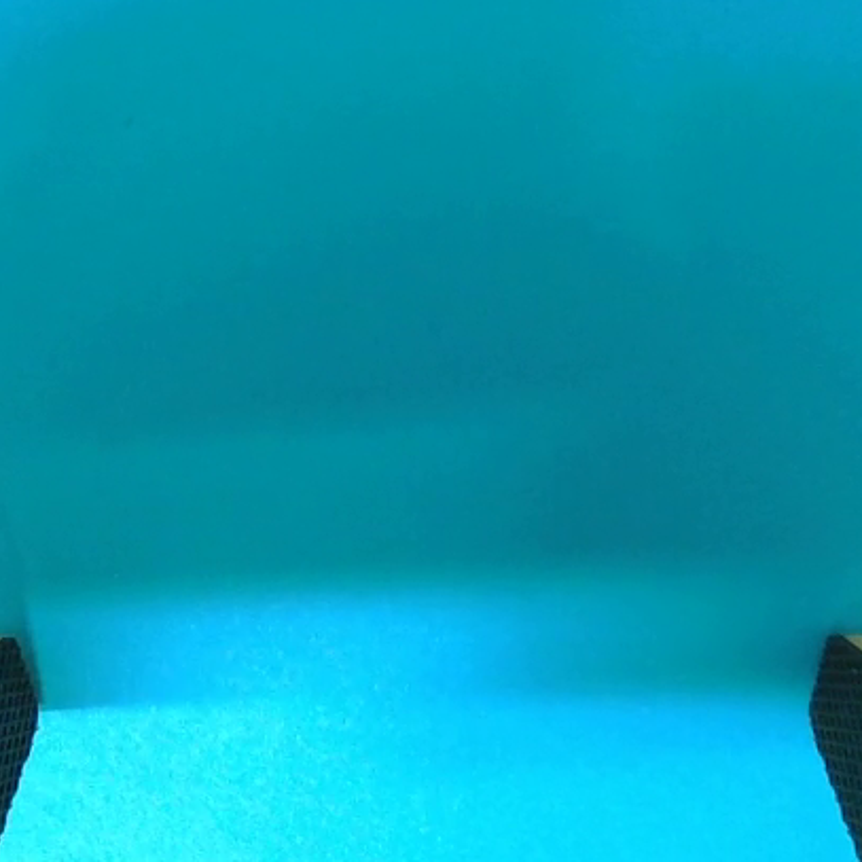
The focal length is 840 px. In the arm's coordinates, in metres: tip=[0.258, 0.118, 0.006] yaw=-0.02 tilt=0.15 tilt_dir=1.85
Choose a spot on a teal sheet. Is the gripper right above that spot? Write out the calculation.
Teal sheet: at (420, 270)
Spot straight below the gripper: (425, 671)
Gap right in the picture ≈ 0.000 m
Gap up in the picture ≈ 0.046 m
Picture right, in the arm's axes = (cos(yaw), sin(yaw)) = (cos(-0.02), sin(-0.02)) = (1.000, -0.020)
Picture up, in the arm's axes = (-sin(yaw), cos(yaw)) = (0.020, 1.000)
Move = gap right × picture right + gap up × picture up = 0.000 × (1.000, -0.020) + 0.046 × (0.020, 1.000) = (0.001, 0.046) m
Target = tip + move = (0.258, 0.118) + (0.001, 0.046) = (0.259, 0.164) m
Length of the move = √(0.001² + 0.046²) = 0.046 m
Lined up (within 0.02 m)? 0.046 ≥ 0.02, so no
